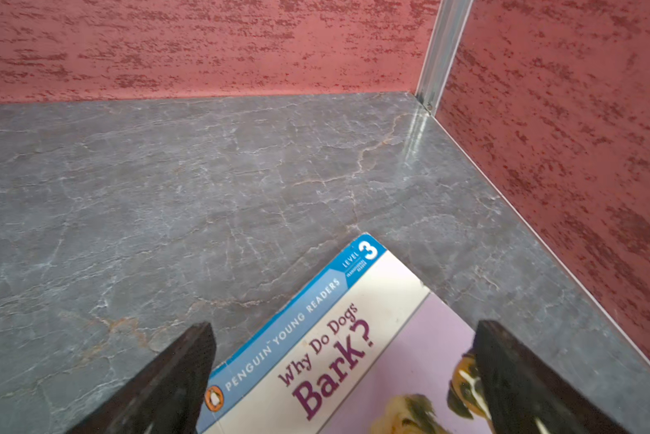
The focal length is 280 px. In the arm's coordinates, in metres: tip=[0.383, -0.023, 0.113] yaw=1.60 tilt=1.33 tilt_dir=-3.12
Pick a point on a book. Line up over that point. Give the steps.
Book: pixel (357, 362)
Where the gripper would land: (329, 415)
Offset right in the image ~ 0.016 m
Offset up in the image ~ 0.024 m
Image right, in the arm's axes = (cos(yaw), sin(yaw)) = (cos(1.60), sin(1.60)) = (-0.029, 1.000)
Image up, in the arm's axes = (-sin(yaw), cos(yaw)) = (-1.000, -0.029)
Move = offset right * image right + offset up * image up = 0.016 * (-0.029, 1.000) + 0.024 * (-1.000, -0.029) = (-0.024, 0.015) m
Target = tip + move = (0.383, -0.023) + (-0.024, 0.015) = (0.359, -0.008) m
Distance to move = sqrt((-0.024)**2 + 0.015**2) = 0.028 m
Lined up before the move (within 0.02 m)? 0.028 >= 0.02, so no
